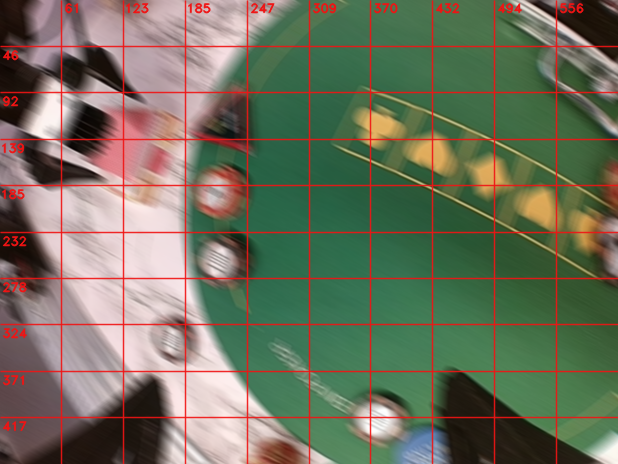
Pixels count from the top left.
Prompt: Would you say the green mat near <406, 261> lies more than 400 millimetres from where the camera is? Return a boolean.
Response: false

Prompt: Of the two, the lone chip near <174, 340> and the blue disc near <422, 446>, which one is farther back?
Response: My answer is the lone chip.

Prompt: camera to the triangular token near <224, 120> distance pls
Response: Around 276 millimetres.

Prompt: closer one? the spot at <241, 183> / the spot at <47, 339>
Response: Closer: the spot at <241, 183>

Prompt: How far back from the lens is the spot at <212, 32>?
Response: It's about 307 millimetres away.

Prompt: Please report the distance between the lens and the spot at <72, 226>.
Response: That's 341 millimetres.

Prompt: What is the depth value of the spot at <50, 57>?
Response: It's roughly 424 millimetres from the lens.

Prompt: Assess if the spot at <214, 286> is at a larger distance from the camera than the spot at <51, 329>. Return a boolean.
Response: false

